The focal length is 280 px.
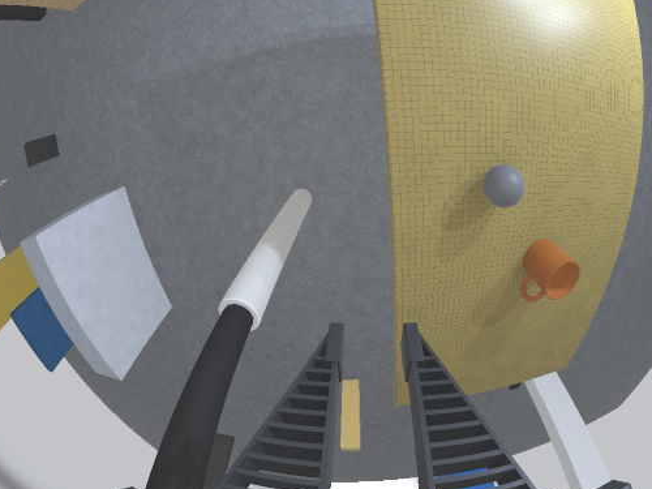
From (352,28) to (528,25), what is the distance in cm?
81.5

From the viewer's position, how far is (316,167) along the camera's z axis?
112.7 cm

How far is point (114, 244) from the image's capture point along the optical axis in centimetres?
115.4

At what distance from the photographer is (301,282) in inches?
54.96

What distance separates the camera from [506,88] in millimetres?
304

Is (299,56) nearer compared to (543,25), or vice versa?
(543,25)

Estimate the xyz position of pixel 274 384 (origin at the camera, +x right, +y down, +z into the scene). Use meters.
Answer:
(-0.405, 1.026, 1.847)

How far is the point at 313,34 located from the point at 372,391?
7.083 feet

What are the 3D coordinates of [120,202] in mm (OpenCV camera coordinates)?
(-1127, -223, 1208)

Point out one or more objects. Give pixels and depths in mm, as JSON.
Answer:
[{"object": "mug", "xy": [543, 267], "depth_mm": 365}, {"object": "ball", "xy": [503, 185], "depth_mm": 317}]

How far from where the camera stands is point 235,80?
0.981 metres

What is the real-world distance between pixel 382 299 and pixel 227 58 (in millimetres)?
1377

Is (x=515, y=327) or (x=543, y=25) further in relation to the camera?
(x=515, y=327)

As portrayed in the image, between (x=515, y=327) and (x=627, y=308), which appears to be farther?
(x=627, y=308)

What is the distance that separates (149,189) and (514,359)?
5.538 ft

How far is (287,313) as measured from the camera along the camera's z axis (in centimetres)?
150.3

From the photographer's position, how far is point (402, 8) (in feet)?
0.902

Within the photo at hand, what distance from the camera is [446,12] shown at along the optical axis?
267 millimetres
